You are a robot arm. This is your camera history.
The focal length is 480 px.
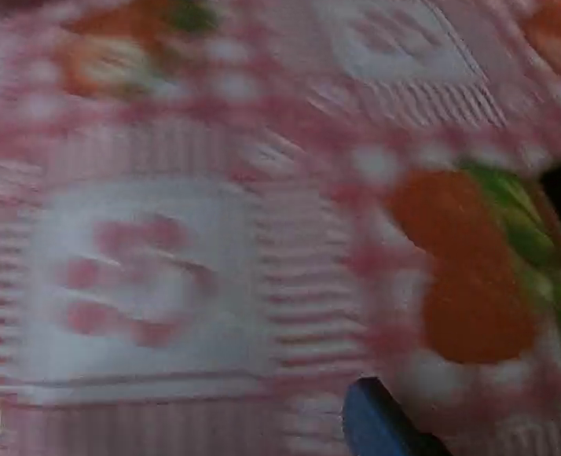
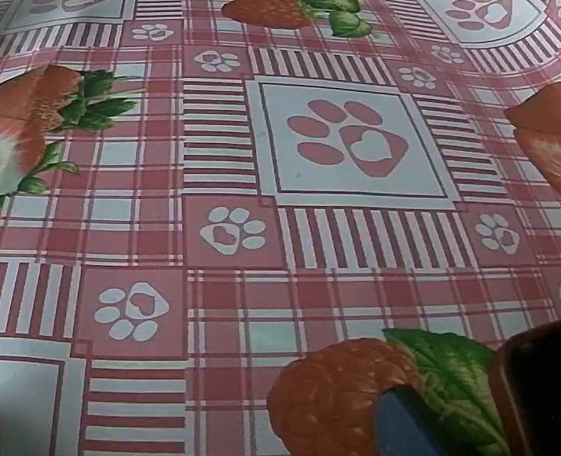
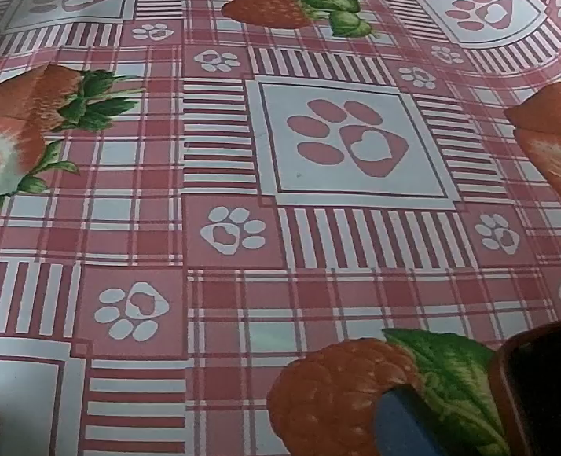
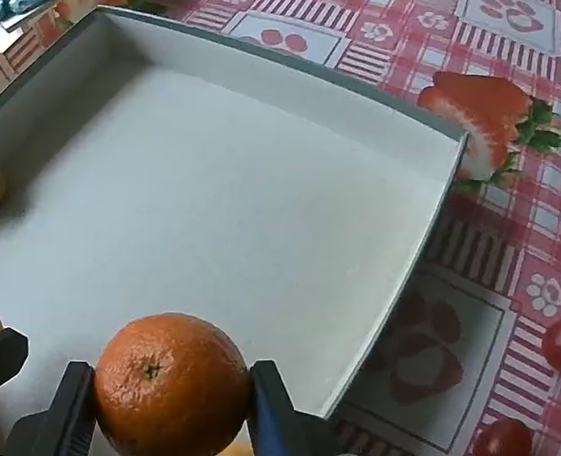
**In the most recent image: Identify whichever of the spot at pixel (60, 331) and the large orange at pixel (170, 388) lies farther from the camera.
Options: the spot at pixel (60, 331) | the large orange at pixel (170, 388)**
the spot at pixel (60, 331)

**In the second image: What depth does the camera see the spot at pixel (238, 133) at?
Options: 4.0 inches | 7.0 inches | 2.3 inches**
7.0 inches

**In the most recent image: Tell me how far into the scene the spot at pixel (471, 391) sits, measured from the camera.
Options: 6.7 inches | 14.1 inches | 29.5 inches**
6.7 inches

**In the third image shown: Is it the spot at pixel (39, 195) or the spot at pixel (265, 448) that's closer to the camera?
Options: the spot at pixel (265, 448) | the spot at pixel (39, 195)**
the spot at pixel (265, 448)

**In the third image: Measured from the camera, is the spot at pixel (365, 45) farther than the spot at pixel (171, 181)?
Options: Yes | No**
Yes

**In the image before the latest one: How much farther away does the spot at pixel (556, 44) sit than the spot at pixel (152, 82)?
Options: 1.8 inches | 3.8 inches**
1.8 inches

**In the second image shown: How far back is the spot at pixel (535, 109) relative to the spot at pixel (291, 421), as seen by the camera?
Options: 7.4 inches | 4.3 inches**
4.3 inches

